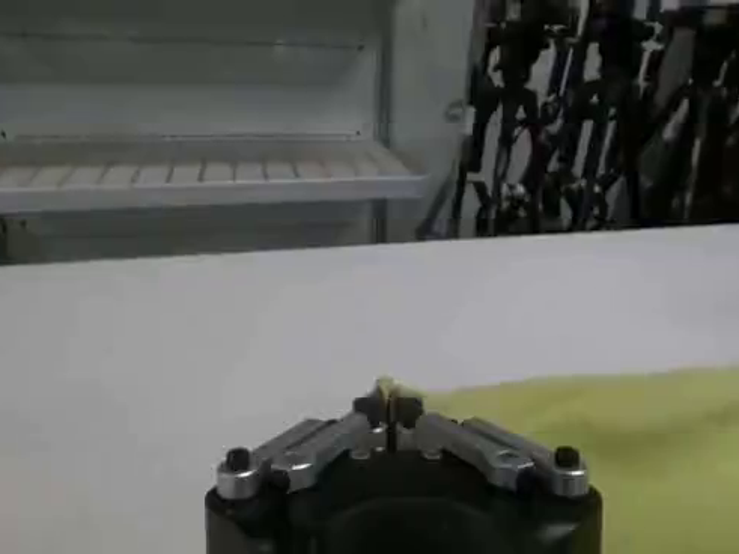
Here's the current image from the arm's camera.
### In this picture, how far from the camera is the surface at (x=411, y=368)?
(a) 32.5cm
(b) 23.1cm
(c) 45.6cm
a

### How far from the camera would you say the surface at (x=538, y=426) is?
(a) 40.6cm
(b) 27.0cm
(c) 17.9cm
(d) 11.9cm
b

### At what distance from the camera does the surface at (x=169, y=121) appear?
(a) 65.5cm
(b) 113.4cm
b

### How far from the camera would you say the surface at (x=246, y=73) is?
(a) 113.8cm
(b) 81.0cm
a

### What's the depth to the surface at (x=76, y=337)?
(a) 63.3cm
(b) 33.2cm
b

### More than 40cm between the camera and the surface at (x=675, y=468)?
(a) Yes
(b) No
b

